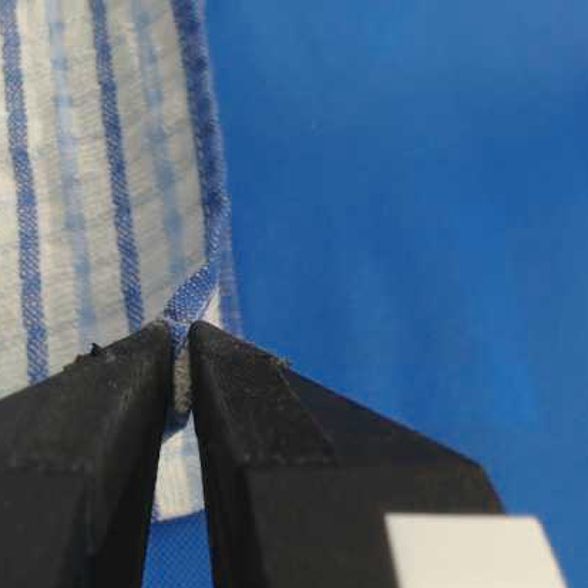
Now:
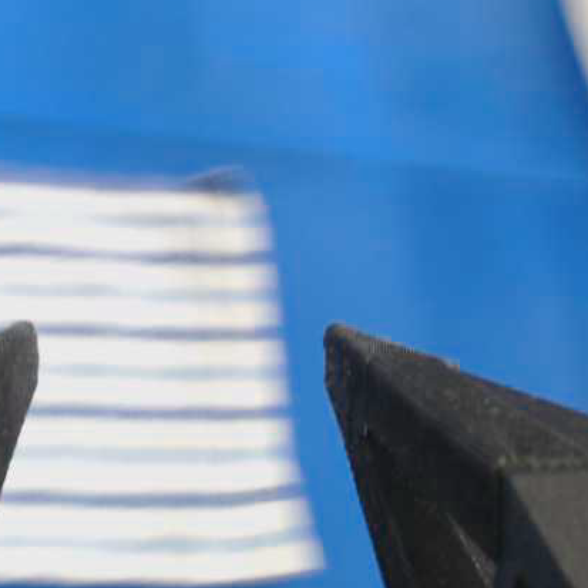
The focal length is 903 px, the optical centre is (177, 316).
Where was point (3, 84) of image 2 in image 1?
out of view
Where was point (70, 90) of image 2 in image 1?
out of view
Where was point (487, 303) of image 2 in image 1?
out of view
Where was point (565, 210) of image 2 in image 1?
out of view
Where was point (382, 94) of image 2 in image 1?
out of view
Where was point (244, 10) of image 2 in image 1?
out of view
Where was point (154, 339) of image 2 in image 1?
out of view
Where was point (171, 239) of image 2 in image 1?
out of view
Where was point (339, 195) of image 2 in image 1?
out of view
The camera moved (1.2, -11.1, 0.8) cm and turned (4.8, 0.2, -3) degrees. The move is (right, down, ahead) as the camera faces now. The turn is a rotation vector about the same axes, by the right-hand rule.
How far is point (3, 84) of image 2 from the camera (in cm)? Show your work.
Same point in image 1: out of view, so can't triangulate
Depth ≈ 31.5 cm
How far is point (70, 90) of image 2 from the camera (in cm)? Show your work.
Same point in image 1: out of view, so can't triangulate
Depth ≈ 32.1 cm
